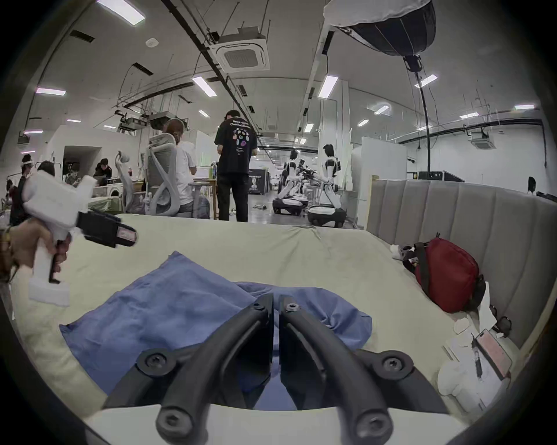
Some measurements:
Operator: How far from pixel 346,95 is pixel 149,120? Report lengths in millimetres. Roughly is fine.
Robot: 7814 millimeters
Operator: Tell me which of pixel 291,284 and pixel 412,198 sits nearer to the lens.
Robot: Pixel 291,284
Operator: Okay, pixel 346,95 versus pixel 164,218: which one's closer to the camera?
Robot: Pixel 164,218
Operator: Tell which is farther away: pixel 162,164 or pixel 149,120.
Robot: Pixel 149,120
